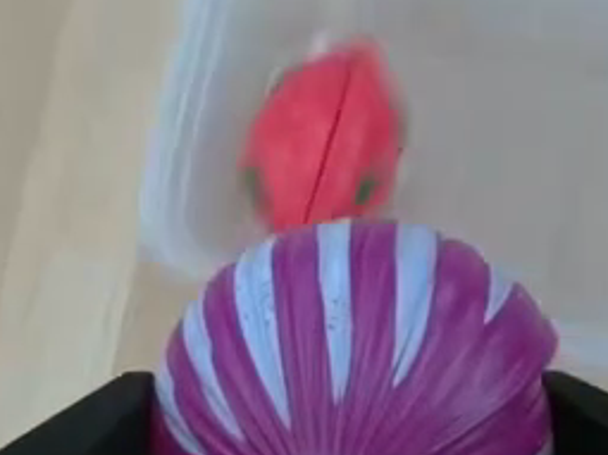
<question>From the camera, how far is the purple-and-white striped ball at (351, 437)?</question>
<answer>0.084 m.</answer>
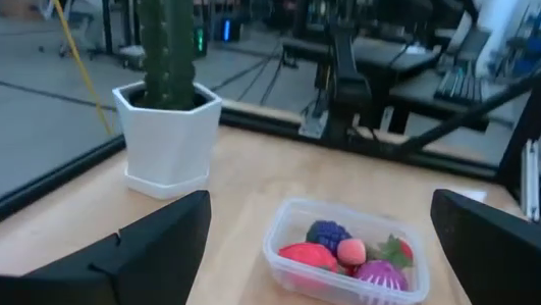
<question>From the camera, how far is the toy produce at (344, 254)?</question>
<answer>0.358 m.</answer>
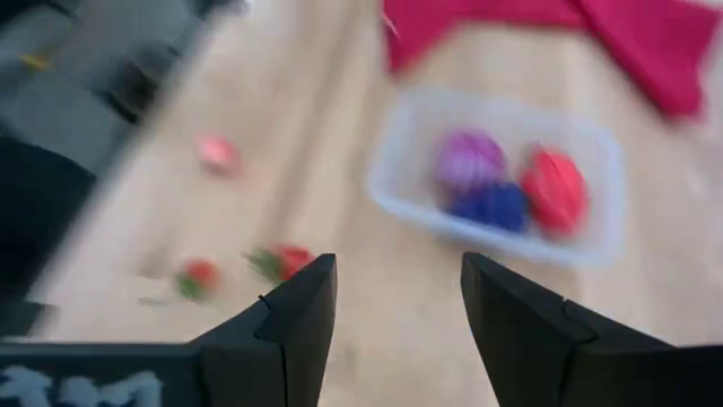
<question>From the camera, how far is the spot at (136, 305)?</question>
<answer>0.284 m.</answer>
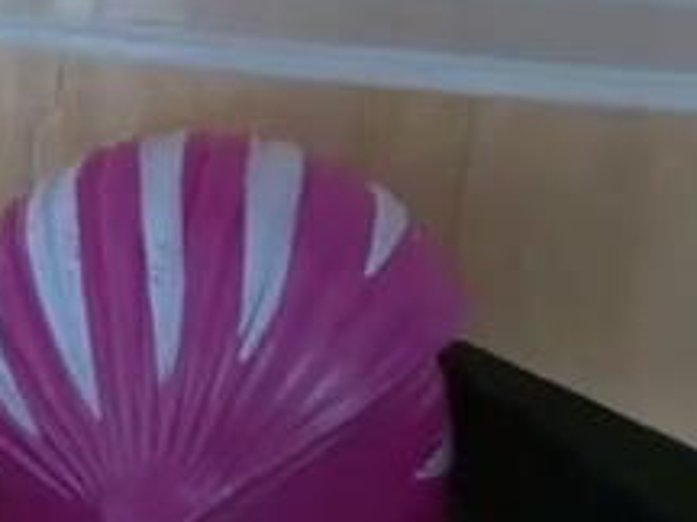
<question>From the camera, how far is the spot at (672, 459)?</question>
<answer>0.085 m.</answer>
